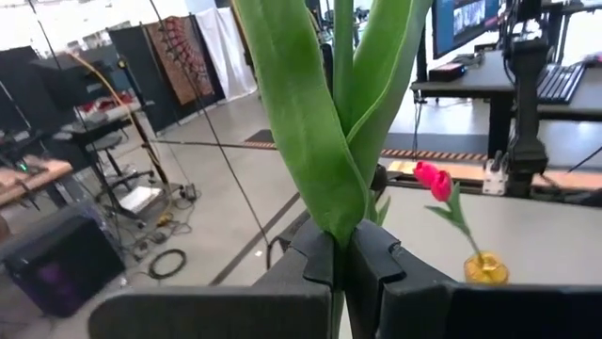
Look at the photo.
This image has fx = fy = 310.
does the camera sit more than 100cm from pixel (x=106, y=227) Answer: yes
